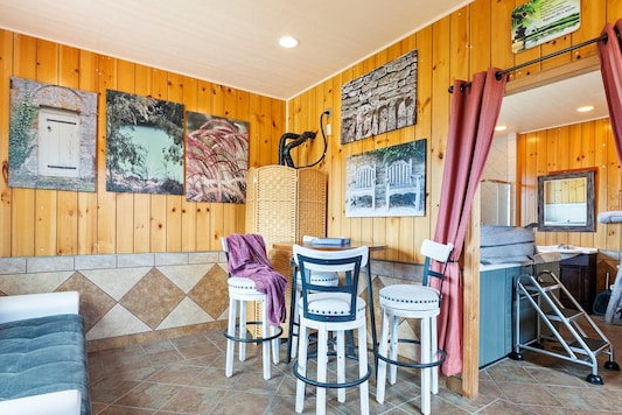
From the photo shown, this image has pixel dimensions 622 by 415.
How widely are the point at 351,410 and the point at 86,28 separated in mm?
3476

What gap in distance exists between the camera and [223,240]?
9.29 ft

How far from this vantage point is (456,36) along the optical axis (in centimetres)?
247

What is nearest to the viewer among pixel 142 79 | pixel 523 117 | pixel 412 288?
pixel 412 288

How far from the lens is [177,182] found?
3554 mm

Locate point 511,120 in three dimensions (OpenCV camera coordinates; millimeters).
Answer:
(2514, -1085, 4356)

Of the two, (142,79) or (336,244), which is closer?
(336,244)

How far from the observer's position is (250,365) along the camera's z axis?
2.79 meters

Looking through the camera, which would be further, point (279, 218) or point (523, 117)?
point (523, 117)

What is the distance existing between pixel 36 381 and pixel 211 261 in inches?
88.3

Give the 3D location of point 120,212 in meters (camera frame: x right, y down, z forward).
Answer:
(-1.82, 0.05, 3.28)

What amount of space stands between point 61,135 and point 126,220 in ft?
2.97

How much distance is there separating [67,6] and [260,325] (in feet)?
9.94

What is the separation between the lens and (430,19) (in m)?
2.63

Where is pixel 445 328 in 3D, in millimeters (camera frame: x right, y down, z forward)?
(912, 824, 2330)

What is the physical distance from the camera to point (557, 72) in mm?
1960

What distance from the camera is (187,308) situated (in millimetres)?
3583

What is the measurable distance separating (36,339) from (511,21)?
346 cm

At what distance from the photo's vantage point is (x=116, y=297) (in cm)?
322

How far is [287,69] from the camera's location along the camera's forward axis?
3496 mm

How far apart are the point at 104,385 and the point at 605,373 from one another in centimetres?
379

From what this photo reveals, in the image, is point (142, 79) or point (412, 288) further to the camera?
point (142, 79)

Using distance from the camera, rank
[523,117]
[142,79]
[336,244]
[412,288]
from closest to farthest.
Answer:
[412,288], [336,244], [142,79], [523,117]
